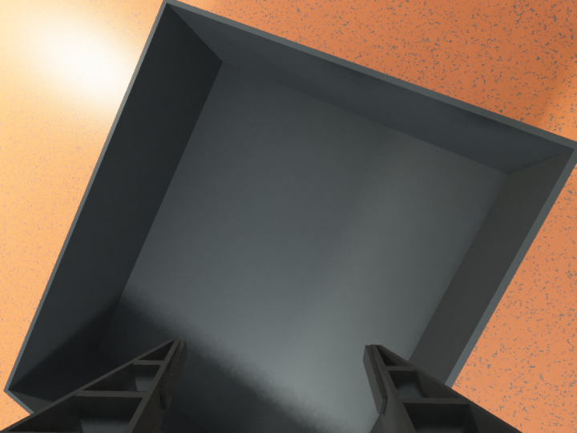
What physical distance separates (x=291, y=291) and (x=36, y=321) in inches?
7.37

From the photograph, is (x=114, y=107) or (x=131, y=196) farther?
(x=114, y=107)

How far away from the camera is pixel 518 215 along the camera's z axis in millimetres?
180

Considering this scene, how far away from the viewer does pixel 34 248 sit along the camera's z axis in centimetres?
34.8

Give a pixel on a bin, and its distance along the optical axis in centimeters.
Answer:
(284, 232), 27.3 centimeters

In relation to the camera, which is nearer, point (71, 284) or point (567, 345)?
point (567, 345)

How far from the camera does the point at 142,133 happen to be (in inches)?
9.69

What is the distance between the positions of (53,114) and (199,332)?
0.900 feet

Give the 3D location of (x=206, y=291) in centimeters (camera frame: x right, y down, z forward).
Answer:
(-7.3, 6.6, 29.1)

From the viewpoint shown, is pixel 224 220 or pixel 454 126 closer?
pixel 454 126

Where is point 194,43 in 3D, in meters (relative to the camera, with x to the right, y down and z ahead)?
(-0.072, -0.132, 0.252)

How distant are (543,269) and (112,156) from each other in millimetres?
310

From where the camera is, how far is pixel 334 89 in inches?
8.94

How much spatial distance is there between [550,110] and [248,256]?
248 mm

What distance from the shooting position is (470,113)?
0.17 metres

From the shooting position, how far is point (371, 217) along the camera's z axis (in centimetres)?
25.5

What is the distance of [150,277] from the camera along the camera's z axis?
0.31m

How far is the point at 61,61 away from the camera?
0.34 meters
